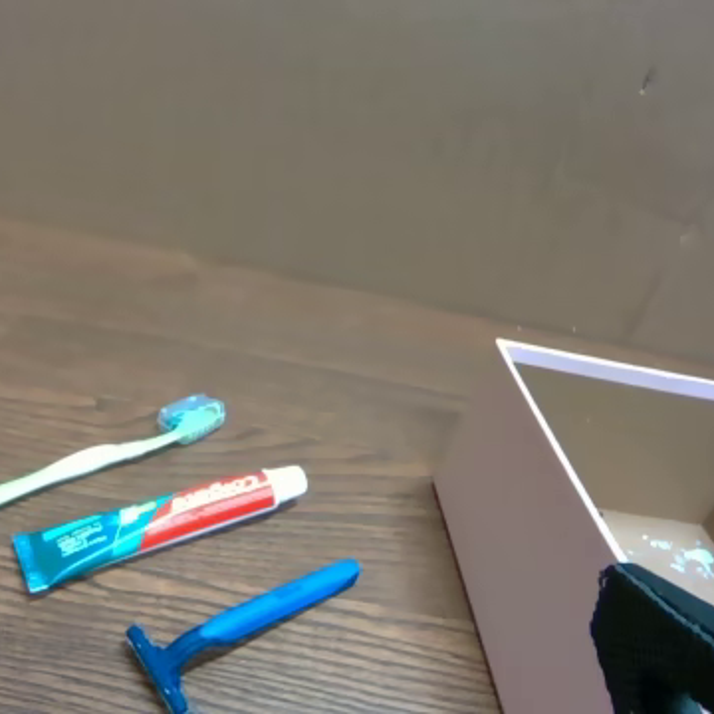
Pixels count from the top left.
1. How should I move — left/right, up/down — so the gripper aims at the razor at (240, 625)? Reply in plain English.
Shift it 1.8 centimeters left and 14.2 centimeters down.
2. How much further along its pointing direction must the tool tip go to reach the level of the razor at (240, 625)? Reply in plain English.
Approximately 11.8 centimeters.
